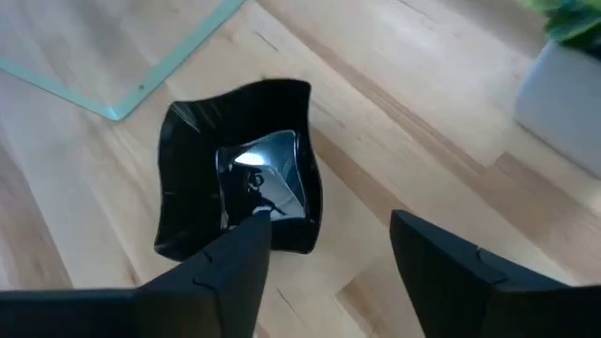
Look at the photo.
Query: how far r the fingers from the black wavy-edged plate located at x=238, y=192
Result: Approximately 0.069 m
